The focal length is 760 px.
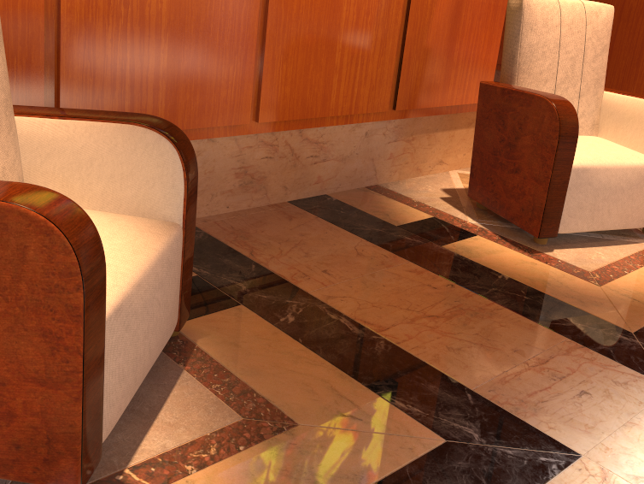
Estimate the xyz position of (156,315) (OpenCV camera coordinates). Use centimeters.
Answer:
(-37, 16, 176)

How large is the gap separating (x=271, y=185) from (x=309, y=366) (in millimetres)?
1257

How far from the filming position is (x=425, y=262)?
279 cm

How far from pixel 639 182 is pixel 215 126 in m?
1.77

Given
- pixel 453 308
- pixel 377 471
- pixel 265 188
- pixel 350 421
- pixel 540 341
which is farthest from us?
pixel 265 188

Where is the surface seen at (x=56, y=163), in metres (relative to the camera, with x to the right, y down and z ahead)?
(-0.66, -0.20, 1.90)

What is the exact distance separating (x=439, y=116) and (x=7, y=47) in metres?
2.17

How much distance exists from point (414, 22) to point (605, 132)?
3.37 ft

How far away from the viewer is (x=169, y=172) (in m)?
1.88

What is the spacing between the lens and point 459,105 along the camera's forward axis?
12.5 feet

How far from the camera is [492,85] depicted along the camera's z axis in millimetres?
3218

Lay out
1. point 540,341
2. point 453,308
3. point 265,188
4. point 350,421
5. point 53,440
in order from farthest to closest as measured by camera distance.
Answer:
point 265,188, point 453,308, point 540,341, point 350,421, point 53,440

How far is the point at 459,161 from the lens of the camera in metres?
4.01

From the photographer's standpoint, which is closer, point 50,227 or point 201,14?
point 50,227

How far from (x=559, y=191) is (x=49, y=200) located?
2.17m

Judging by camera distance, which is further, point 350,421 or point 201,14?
point 201,14

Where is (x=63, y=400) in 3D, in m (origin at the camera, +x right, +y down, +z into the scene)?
(-0.46, 0.28, 1.40)

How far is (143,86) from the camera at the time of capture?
2.55 meters

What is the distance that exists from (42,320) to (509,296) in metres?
1.68

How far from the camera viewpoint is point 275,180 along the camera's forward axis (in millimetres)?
3162

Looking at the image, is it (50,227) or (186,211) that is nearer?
(50,227)

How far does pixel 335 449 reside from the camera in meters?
1.73

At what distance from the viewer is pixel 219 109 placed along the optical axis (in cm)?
279
